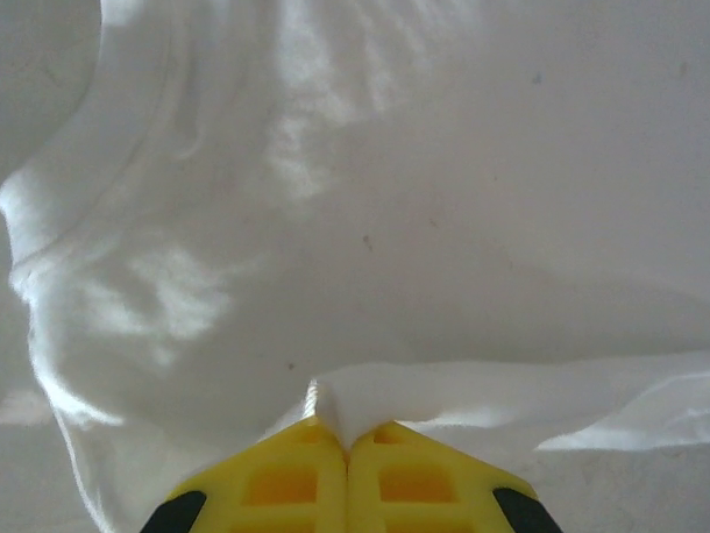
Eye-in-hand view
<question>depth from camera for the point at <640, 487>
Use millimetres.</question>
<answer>Roughly 331 mm.</answer>
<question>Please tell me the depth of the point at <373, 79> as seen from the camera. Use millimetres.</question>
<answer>Roughly 191 mm.</answer>
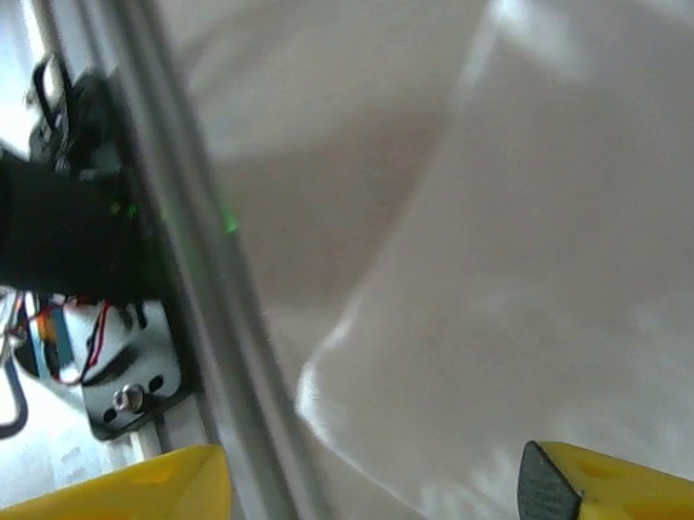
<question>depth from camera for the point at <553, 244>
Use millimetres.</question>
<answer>Roughly 178 mm.</answer>
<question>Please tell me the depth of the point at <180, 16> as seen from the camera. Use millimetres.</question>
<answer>Roughly 299 mm.</answer>
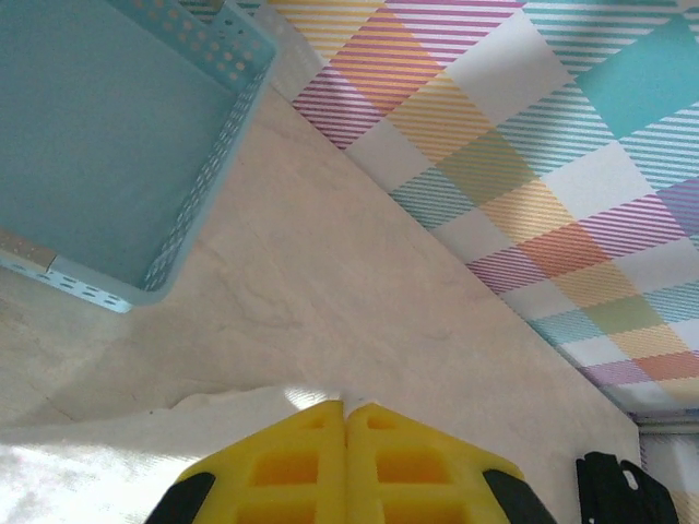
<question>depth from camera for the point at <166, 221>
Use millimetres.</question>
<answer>Roughly 370 mm.</answer>
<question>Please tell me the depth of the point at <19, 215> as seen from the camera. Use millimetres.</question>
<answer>Roughly 305 mm.</answer>
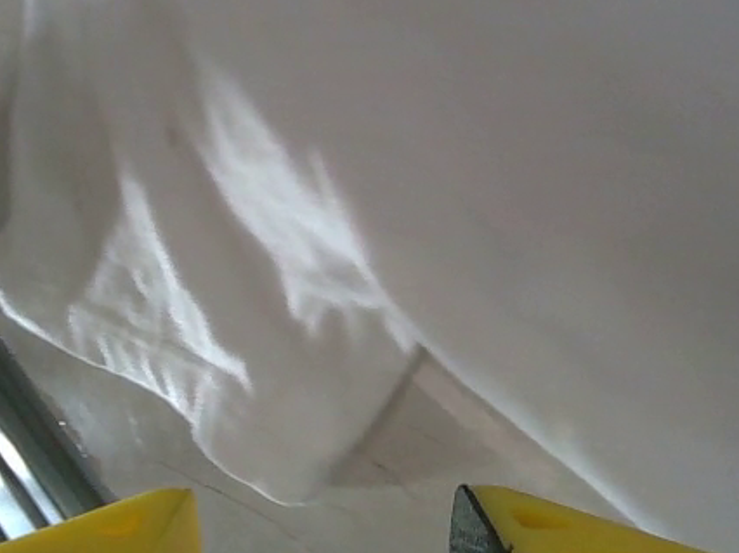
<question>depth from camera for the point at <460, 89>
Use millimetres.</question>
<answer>Roughly 162 mm.</answer>
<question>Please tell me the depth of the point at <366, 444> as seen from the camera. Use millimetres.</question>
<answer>Roughly 182 mm.</answer>
